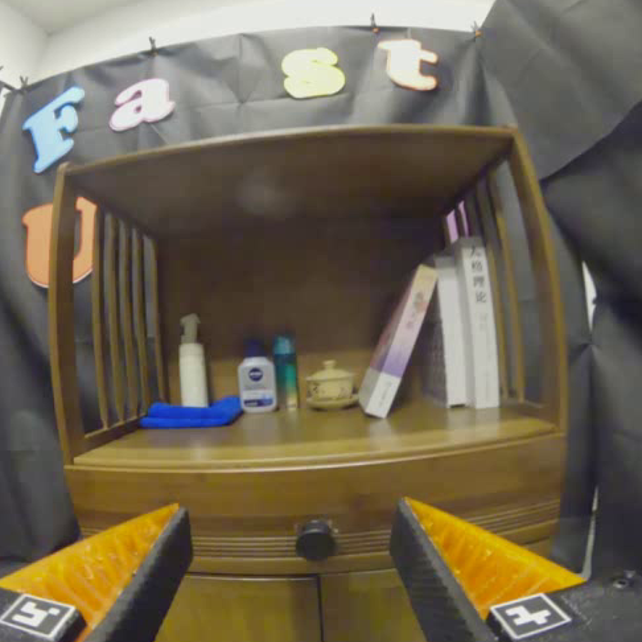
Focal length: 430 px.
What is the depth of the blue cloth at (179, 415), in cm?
64.9
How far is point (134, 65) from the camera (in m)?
1.302
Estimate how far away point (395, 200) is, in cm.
63.9
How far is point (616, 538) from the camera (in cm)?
69.4
